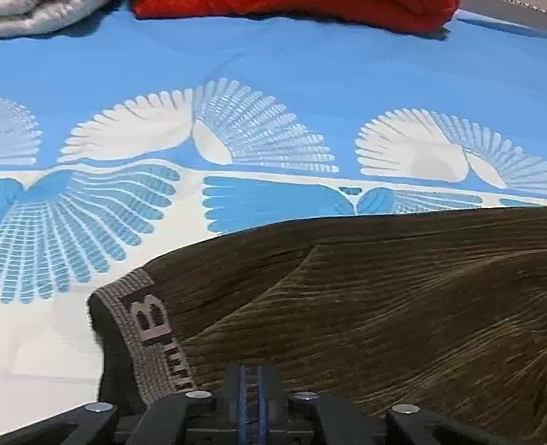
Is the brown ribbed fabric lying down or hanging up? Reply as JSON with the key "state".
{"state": "lying down"}
Pick the farther one: the point at (200, 169) or the point at (509, 46).
the point at (509, 46)
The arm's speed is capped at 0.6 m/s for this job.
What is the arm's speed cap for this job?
The arm's speed is capped at 0.6 m/s.
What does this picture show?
A dark brown ribbed piece of clothing lies on a blue and white patterned cloth, with a dark gripper at the bottom edge and some red and pale fabric at the top.
Distance of the point at (480, 400) from the lens?
26.2 centimetres
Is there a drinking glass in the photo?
No, there isn't.
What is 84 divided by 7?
It's 12.
